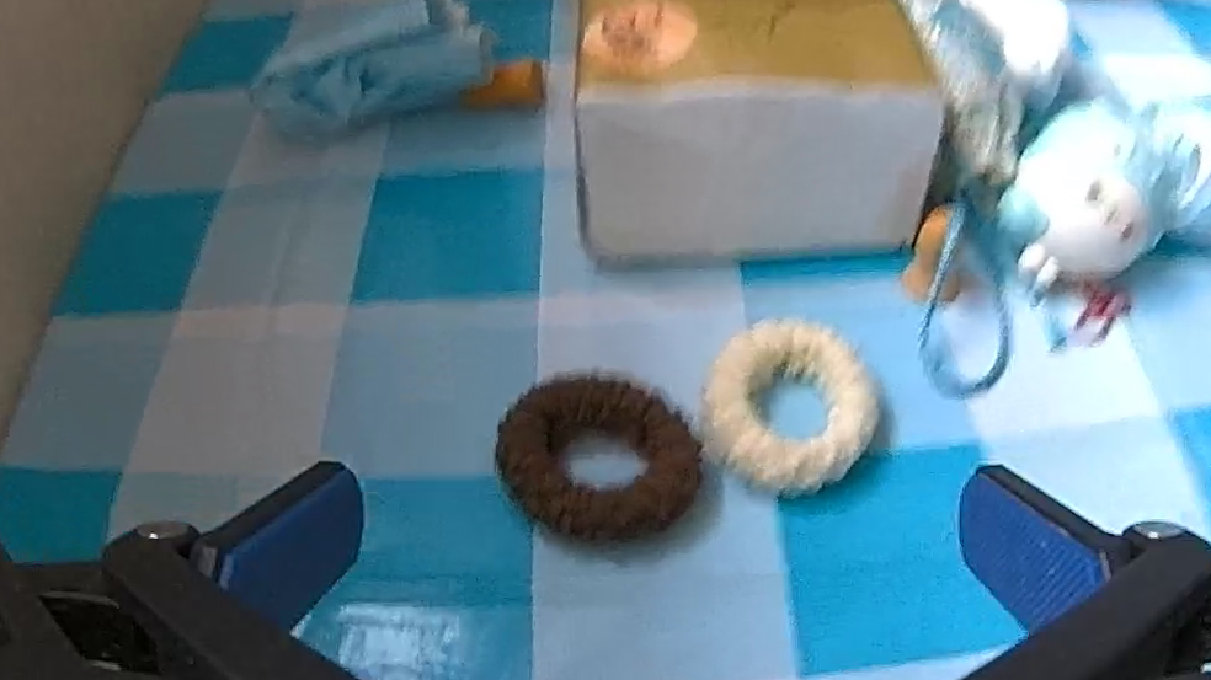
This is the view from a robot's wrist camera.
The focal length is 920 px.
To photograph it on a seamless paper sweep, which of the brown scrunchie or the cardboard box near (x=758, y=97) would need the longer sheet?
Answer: the cardboard box
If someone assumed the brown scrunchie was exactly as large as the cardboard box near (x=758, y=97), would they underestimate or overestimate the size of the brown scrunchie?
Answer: overestimate
